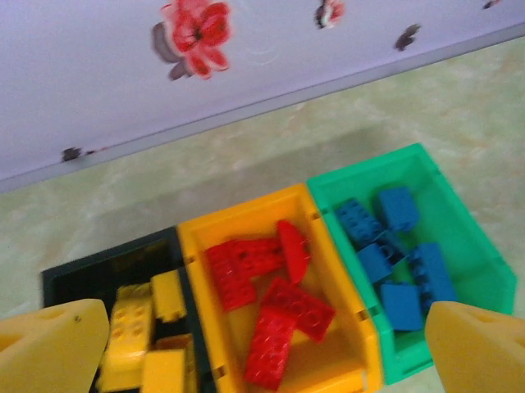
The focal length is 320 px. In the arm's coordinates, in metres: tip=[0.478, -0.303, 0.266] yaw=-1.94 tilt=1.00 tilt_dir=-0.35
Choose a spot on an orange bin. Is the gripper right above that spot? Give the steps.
Orange bin: at (341, 363)
Going straight down, the gripper lands at: (274, 342)
Gap right in the image ≈ 0.060 m
Gap up in the image ≈ -0.016 m
Image right, in the arm's axes = (cos(yaw), sin(yaw)) = (cos(-1.94), sin(-1.94)) = (-0.361, -0.933)
Image up, in the arm's axes = (-sin(yaw), cos(yaw)) = (0.933, -0.361)
Move = gap right × image right + gap up × image up = 0.060 × (-0.361, -0.933) + (-0.016) × (0.933, -0.361) = (-0.037, -0.050) m
Target = tip + move = (0.478, -0.303) + (-0.037, -0.050) = (0.441, -0.353) m
Distance to move = √((-0.037)² + (-0.050)²) = 0.062 m
Lined up (within 0.02 m)? 0.062 ≥ 0.02, so no
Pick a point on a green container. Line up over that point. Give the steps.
Green container: at (484, 280)
Going straight down, the gripper lands at: (274, 342)
Gap right in the image ≈ 0.180 m
Gap up in the image ≈ 0.049 m
Image right, in the arm's axes = (cos(yaw), sin(yaw)) = (cos(-1.94), sin(-1.94)) = (-0.361, -0.933)
Image up, in the arm's axes = (-sin(yaw), cos(yaw)) = (0.933, -0.361)
Move = gap right × image right + gap up × image up = 0.180 × (-0.361, -0.933) + 0.049 × (0.933, -0.361) = (-0.019, -0.186) m
Target = tip + move = (0.478, -0.303) + (-0.019, -0.186) = (0.459, -0.489) m
Distance to move = √((-0.019)² + (-0.186)²) = 0.187 m
Lined up to begin with (within 0.02 m)? 0.187 ≥ 0.02, so no
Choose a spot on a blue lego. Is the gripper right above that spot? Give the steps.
Blue lego: at (399, 298)
Going straight down, the gripper lands at: (274, 342)
Gap right in the image ≈ 0.113 m
Gap up in the image ≈ 0.037 m
Image right, in the arm's axes = (cos(yaw), sin(yaw)) = (cos(-1.94), sin(-1.94)) = (-0.361, -0.933)
Image up, in the arm's axes = (-sin(yaw), cos(yaw)) = (0.933, -0.361)
Move = gap right × image right + gap up × image up = 0.113 × (-0.361, -0.933) + 0.037 × (0.933, -0.361) = (-0.006, -0.119) m
Target = tip + move = (0.478, -0.303) + (-0.006, -0.119) = (0.472, -0.422) m
Distance to move = √((-0.006)² + (-0.119)²) = 0.119 m
Lined up (within 0.02 m)? 0.119 ≥ 0.02, so no
